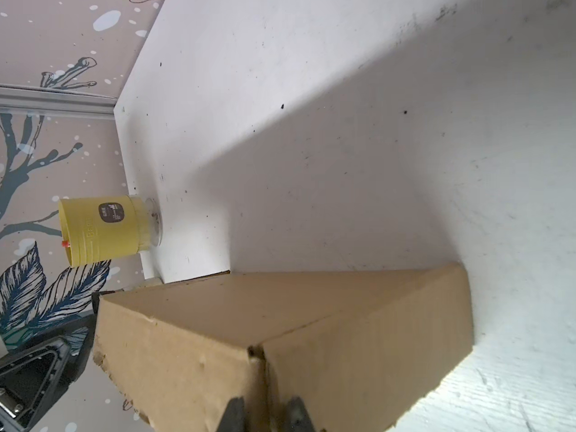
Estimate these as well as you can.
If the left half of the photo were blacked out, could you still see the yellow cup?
no
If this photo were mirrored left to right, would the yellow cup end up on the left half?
no
